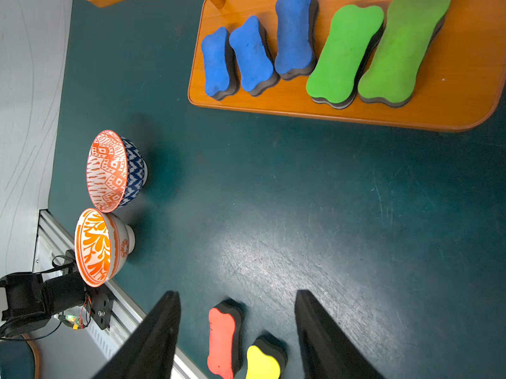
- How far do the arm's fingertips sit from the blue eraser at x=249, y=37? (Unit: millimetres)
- 240 mm.
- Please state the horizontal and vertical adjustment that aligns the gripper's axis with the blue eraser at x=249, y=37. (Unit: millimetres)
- Right: 15 mm / up: 119 mm.
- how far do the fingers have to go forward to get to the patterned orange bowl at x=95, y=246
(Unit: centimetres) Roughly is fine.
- 22 cm.
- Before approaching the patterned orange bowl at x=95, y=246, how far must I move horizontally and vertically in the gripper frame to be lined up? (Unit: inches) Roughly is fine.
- Left: 9 in / down: 7 in.
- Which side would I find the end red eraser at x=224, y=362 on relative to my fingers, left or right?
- Left.
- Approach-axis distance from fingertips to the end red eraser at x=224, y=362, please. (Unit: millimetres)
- 72 mm.
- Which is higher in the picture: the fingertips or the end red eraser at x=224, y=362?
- The fingertips.
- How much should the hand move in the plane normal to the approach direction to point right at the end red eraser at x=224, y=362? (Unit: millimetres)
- Left: 11 mm / down: 190 mm.
